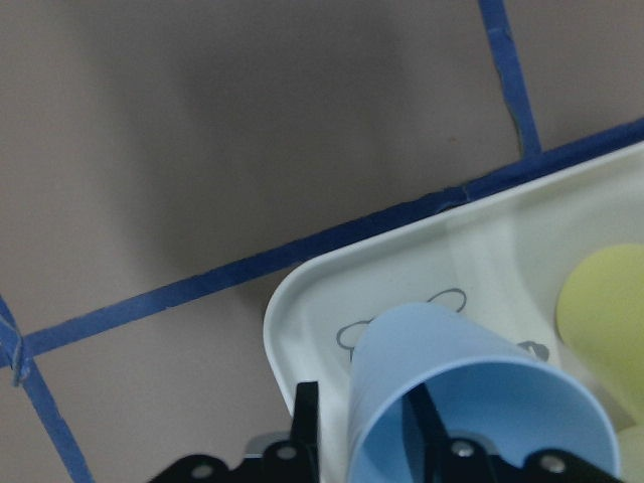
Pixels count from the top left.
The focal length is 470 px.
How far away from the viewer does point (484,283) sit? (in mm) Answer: 203 millimetres or so.
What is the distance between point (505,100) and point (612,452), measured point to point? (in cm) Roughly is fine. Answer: Roughly 13 centimetres in a straight line.
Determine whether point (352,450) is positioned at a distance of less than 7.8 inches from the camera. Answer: yes
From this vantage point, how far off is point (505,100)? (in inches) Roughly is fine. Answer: Roughly 8 inches from the viewpoint.
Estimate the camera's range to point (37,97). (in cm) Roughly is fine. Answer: Around 18 centimetres.
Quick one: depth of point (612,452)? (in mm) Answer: Its depth is about 128 millimetres.
